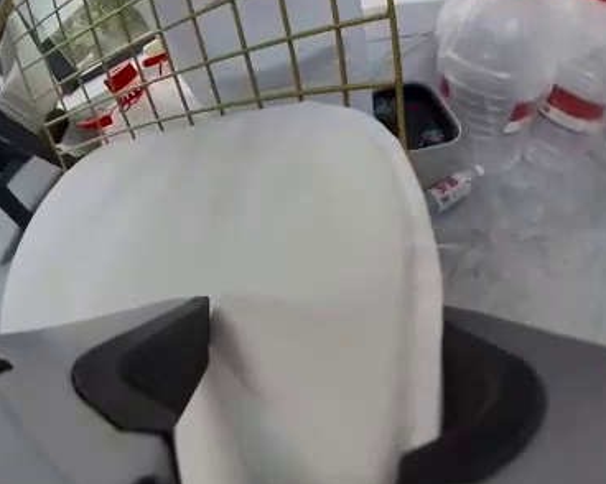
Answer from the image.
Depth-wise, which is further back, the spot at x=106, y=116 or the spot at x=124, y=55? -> the spot at x=124, y=55
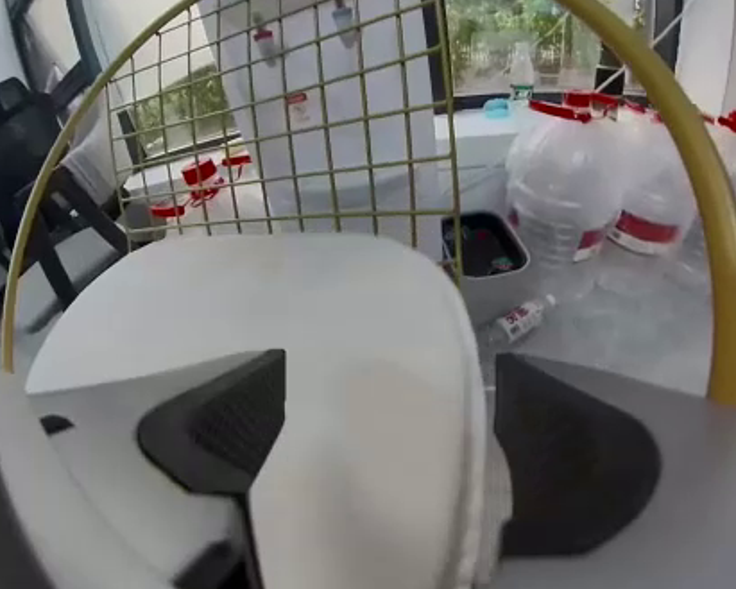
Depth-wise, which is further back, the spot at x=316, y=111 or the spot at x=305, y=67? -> the spot at x=316, y=111
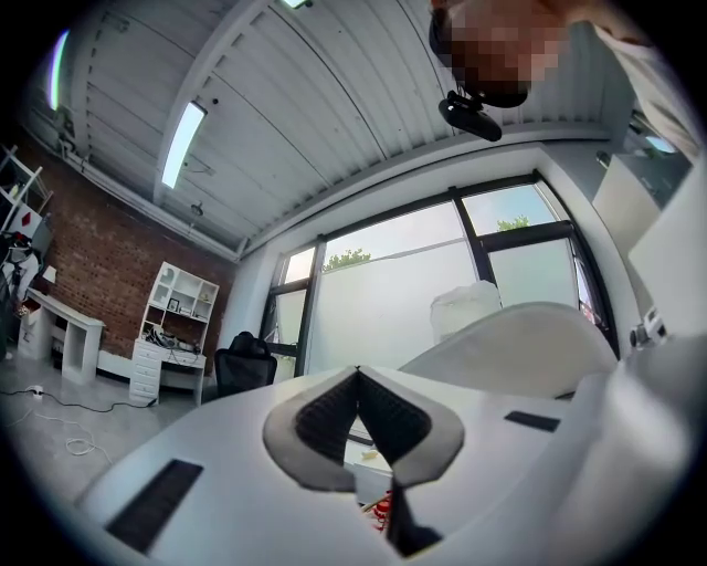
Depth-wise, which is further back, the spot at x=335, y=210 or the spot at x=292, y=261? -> the spot at x=292, y=261
